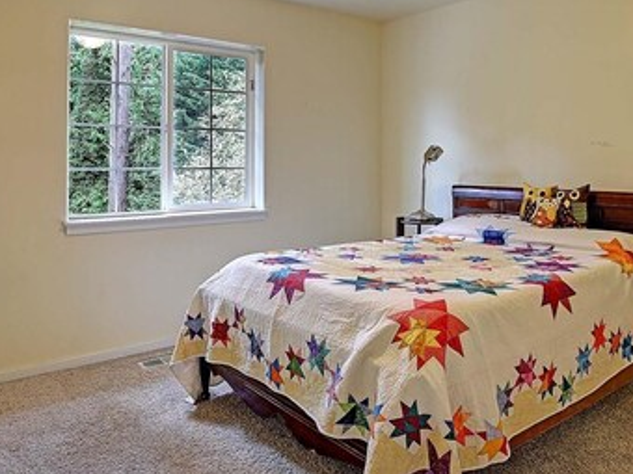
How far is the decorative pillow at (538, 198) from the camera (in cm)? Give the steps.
Edge pixels: (549, 185), (549, 226)
Actual span ≈ 24.1 cm
Apparent span = 226 - 185 = 41 px
Focal length ≈ 550 px
Depth = focal length × actual span / apparent span = 550 × 24.1 / 41 = 323.3 cm
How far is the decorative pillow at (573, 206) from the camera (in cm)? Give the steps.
Edge pixels: (579, 186), (579, 227)
Actual span ≈ 23.6 cm
Apparent span = 227 - 186 = 41 px
Depth = focal length × actual span / apparent span = 550 × 23.6 / 41 = 316.6 cm
